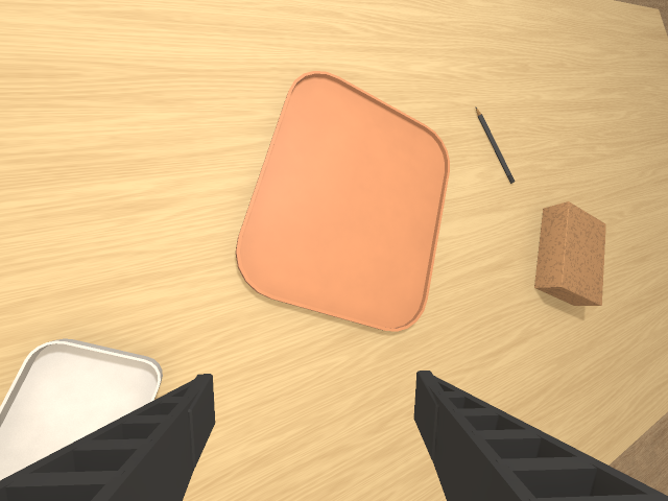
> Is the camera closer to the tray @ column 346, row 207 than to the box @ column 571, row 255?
Yes
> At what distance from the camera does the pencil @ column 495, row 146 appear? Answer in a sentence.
As far as I can tell, the pencil @ column 495, row 146 is 53.4 centimeters from the camera.
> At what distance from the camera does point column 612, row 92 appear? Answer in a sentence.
The camera sees point column 612, row 92 at a depth of 72.0 centimeters.
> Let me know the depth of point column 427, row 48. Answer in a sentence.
The scene depth at point column 427, row 48 is 51.5 centimeters.
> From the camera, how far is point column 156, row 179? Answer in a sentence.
The range from the camera to point column 156, row 179 is 33.3 centimeters.
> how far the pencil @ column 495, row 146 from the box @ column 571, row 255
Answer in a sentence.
The vector from the pencil @ column 495, row 146 to the box @ column 571, row 255 has a length of 21.4 centimeters.
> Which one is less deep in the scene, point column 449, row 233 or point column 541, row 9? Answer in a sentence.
In this photo, of point column 449, row 233 and point column 541, row 9, the one closer to the camera is point column 449, row 233.
